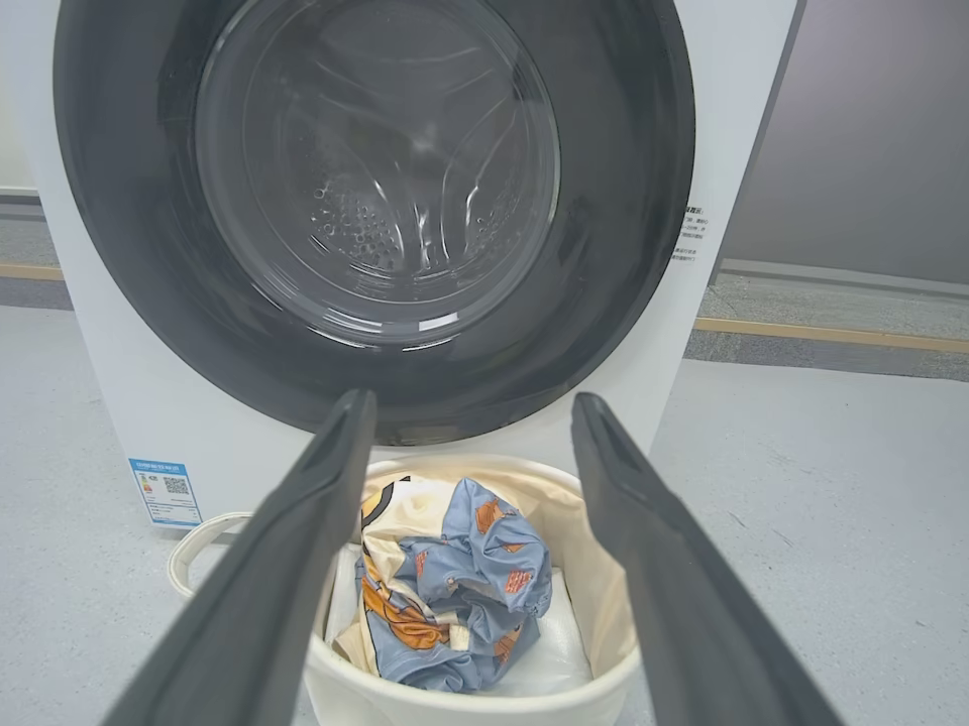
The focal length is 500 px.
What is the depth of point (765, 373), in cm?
122.2
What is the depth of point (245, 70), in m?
0.384
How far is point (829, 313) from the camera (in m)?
1.264
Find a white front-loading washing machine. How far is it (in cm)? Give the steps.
Pixel: (391, 195)
Endpoints: (62, 263), (714, 263)
Span in the image = 714 - 62 = 652 px
Physical span ≈ 60.1 cm
Depth = focal length × physical span / span in the image = 500 × 60.1 / 652 = 46.1 cm
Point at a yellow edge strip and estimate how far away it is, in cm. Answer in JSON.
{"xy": [861, 336], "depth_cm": 122.9}
